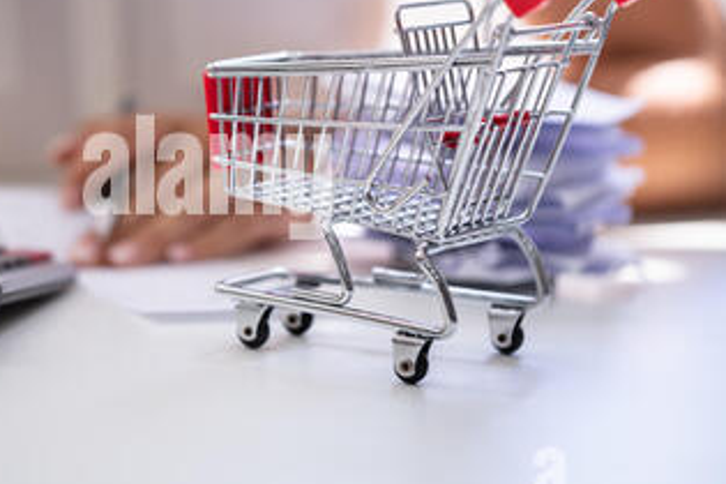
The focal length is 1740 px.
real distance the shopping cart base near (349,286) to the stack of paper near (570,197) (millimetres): 108
